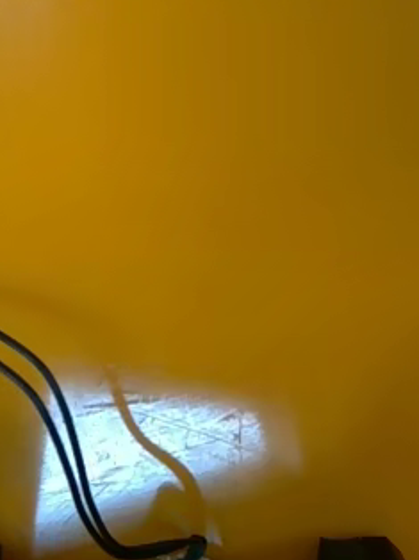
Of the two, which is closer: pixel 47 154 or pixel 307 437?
pixel 47 154

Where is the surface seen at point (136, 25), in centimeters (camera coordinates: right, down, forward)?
(-0.7, -2.4, 6.4)

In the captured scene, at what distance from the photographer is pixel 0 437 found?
8.8 centimetres

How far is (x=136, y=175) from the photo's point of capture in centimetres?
7.1

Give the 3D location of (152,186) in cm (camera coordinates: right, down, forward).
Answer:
(-0.6, -1.0, 7.2)

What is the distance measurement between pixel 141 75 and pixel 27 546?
0.223 feet

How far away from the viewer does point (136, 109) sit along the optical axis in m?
0.068

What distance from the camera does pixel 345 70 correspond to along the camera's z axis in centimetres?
6.7

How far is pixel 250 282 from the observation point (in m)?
0.079

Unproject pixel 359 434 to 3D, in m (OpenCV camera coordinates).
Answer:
(0.019, 0.019, 0.091)

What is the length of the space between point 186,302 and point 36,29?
0.110 ft

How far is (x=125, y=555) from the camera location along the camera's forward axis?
9.9 centimetres

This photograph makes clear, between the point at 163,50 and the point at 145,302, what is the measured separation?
2.8 centimetres

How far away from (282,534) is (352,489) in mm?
12

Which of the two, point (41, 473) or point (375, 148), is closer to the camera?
point (375, 148)

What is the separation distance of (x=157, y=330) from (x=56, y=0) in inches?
1.49

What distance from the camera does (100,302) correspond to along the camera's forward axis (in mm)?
79

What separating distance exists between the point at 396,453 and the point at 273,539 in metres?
0.022

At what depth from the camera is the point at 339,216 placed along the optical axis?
0.075 metres

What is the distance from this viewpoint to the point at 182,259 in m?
0.077
